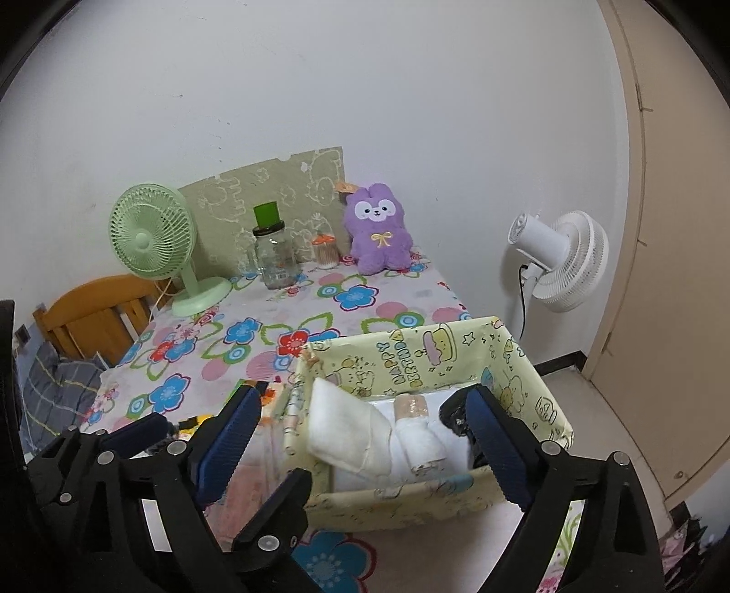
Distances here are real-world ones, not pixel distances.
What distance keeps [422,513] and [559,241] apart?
2.284 ft

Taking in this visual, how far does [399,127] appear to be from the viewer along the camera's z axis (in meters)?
0.580

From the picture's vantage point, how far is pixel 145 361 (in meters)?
0.440

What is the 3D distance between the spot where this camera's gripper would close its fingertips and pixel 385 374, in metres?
0.154

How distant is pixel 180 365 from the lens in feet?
1.375

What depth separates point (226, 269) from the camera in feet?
2.381

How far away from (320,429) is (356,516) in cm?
7.1

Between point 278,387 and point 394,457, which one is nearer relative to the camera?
point 394,457

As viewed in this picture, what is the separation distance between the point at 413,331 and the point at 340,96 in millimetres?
606

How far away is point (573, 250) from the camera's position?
545mm

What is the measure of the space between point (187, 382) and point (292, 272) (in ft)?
1.102

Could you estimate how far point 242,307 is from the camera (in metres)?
0.569

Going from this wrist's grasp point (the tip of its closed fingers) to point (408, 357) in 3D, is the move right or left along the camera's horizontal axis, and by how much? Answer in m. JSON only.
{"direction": "right", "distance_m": 0.044}

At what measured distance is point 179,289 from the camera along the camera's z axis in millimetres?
732

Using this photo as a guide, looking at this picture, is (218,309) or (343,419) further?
(218,309)

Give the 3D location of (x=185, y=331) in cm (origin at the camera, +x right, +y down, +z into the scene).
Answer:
(-37.9, 4.0, 51.5)

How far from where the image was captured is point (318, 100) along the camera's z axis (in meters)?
0.526

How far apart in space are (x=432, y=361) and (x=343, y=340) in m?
0.093

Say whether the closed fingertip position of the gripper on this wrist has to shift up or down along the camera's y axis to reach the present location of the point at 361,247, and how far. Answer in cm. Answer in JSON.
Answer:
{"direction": "up", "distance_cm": 17.9}

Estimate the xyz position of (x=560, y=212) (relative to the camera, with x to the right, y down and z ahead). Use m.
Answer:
(0.653, -0.333, 0.720)

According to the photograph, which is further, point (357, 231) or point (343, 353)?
point (357, 231)

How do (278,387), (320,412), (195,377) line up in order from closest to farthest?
(320,412)
(278,387)
(195,377)

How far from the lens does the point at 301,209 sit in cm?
66.9

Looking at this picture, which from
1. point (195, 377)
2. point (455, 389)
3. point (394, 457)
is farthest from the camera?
point (195, 377)

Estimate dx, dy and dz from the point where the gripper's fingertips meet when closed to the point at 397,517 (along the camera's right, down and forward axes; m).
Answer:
(0.024, 0.109, 0.030)

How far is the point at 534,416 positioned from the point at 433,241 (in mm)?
636

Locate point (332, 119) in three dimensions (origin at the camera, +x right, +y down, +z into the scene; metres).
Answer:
(-0.073, -0.464, 0.557)
